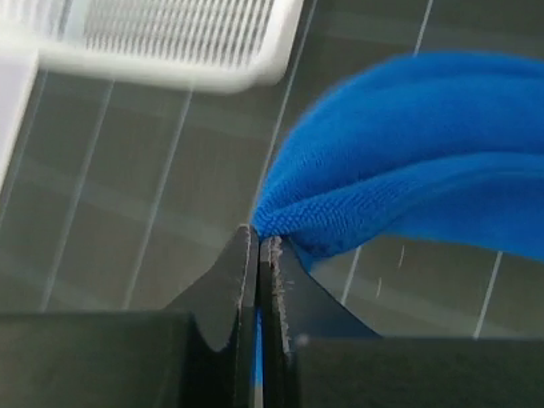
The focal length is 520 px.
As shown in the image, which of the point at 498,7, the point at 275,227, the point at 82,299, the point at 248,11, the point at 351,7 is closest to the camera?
the point at 275,227

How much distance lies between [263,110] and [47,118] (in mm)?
276

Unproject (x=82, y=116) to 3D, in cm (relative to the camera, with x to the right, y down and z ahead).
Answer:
(-21.1, -9.7, 57.5)

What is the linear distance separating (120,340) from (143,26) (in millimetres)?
569

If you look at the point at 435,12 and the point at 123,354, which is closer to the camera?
the point at 123,354

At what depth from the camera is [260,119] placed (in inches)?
19.07

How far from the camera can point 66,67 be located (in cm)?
59.4

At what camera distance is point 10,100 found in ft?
2.043

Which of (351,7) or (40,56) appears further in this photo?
(40,56)

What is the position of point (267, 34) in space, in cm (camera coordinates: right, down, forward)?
(-0.4, -13.5, 40.8)

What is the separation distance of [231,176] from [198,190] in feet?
0.123

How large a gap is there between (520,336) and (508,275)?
0.145 feet

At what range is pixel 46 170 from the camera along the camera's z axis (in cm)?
58.8

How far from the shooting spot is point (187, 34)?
0.525m

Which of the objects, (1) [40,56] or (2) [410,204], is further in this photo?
(1) [40,56]

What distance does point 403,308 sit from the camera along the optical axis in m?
0.416

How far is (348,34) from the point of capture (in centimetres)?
46.0

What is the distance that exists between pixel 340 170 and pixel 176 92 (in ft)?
1.328

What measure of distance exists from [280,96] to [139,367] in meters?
0.460

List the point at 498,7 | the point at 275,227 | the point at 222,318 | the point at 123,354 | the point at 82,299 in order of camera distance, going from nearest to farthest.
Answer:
the point at 123,354
the point at 222,318
the point at 275,227
the point at 498,7
the point at 82,299

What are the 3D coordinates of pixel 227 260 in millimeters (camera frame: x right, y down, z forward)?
(-10, 12, 114)

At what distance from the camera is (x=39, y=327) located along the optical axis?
3.4 cm

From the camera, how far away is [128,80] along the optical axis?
55.3 centimetres
